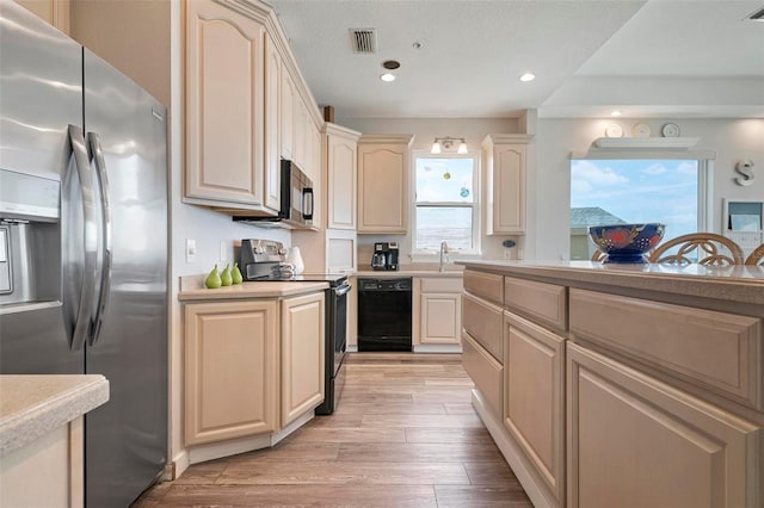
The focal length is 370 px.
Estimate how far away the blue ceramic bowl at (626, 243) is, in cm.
151.4
